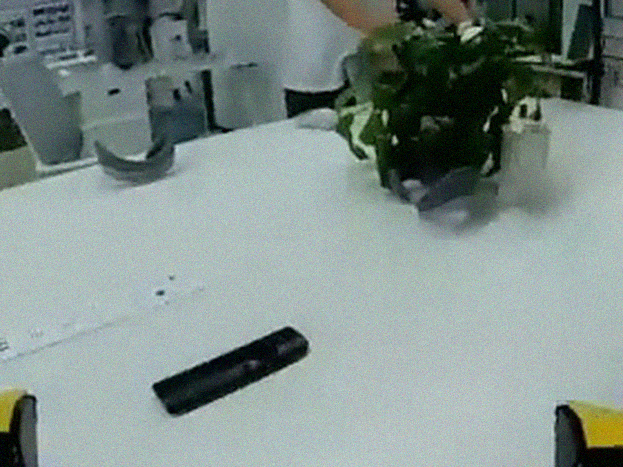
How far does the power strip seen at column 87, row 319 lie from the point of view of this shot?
49.2 cm
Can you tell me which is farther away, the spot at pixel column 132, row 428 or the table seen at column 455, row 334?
The table seen at column 455, row 334
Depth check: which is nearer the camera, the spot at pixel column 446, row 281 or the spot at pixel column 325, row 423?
The spot at pixel column 325, row 423
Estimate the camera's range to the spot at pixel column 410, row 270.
57.8 cm
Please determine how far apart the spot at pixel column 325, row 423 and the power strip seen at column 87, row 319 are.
29.8 cm
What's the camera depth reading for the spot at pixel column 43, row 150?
126.6 cm
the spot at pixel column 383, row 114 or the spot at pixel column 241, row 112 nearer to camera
The spot at pixel column 383, row 114
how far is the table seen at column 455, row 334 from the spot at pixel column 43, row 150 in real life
130.8 cm
